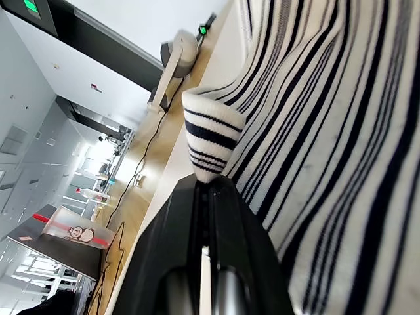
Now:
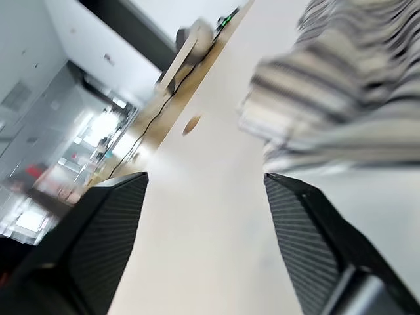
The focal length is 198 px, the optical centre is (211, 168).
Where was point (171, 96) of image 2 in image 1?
[165, 112]
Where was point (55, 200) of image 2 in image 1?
[68, 241]
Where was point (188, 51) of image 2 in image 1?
[175, 64]
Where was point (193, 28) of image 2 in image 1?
[176, 40]
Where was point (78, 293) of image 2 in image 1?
on the gripper
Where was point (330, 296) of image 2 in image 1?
on the gripper
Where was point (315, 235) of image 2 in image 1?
on the gripper
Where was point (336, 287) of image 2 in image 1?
on the gripper
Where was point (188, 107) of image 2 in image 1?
hidden
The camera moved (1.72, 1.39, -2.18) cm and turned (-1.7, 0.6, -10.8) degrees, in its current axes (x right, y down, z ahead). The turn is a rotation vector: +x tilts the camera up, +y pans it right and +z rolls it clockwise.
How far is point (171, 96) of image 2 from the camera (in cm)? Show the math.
In image 1: (165, 112)
Lens distortion: small
Corrected for the turn = (165, 112) rotated by (1.7, -0.6, 10.8) degrees = (174, 98)
Shift in x = 174 - 171 = 3 px, too small to triangulate
Depth ~ 74.2 cm
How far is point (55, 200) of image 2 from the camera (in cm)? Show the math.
In image 1: (68, 241)
Lens distortion: small
Corrected for the turn = (68, 241) rotated by (1.7, -0.6, 10.8) degrees = (55, 207)
Shift in y = 207 - 200 = 7 px, too small to triangulate
Depth ~ 57.1 cm
